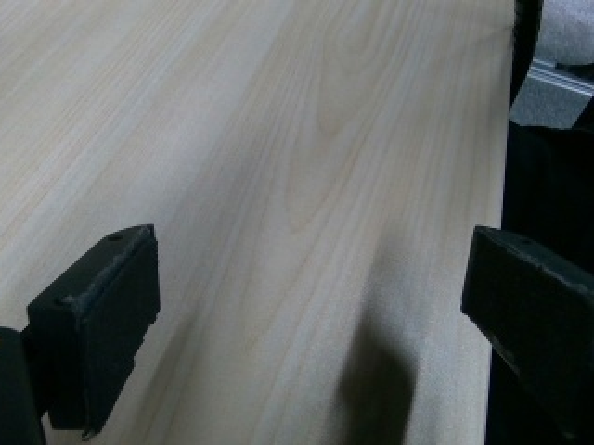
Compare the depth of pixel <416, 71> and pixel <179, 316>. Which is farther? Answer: pixel <416, 71>
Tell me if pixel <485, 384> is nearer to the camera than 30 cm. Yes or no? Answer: yes
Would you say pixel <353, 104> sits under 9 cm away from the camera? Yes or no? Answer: no
